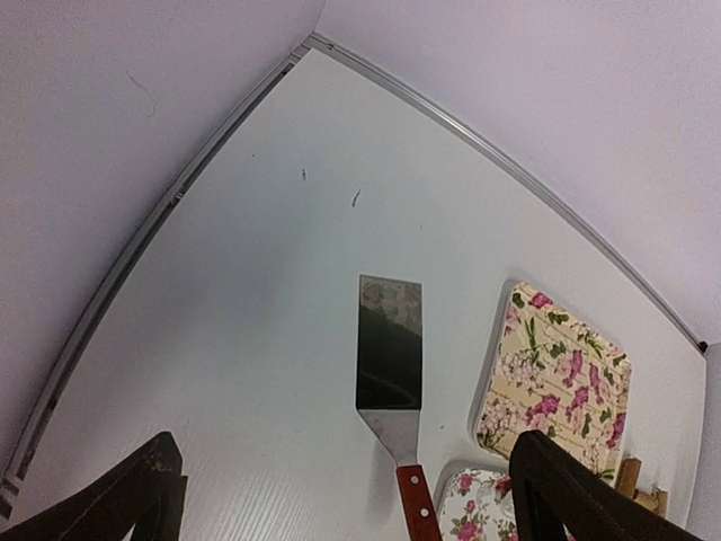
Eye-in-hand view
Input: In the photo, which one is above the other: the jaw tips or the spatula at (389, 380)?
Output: The spatula at (389, 380) appears above the jaw tips in the photo.
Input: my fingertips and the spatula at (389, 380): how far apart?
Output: About 28.0 cm from the spatula at (389, 380).
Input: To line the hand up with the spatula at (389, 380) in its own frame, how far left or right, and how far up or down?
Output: It's 3.7 cm right and 17.2 cm down in the gripper's frame.
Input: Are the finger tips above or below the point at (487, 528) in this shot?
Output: In the shot, the finger tips are above the point at (487, 528).
